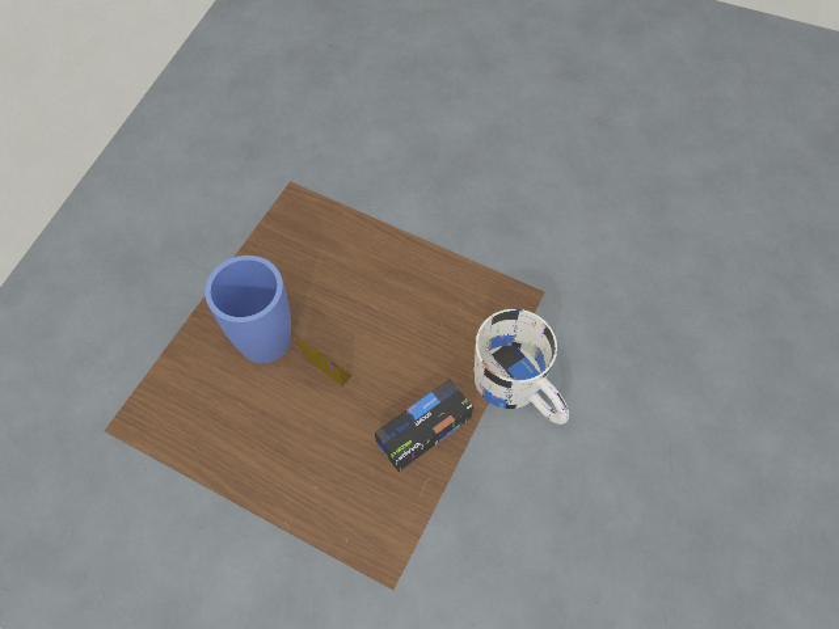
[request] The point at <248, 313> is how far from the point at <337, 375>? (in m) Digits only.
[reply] 0.117
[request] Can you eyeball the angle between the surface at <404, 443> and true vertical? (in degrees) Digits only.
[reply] 90
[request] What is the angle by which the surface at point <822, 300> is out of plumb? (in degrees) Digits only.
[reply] 90
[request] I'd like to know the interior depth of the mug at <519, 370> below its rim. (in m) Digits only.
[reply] 0.071
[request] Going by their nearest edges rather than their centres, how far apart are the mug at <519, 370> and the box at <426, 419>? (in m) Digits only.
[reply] 0.021
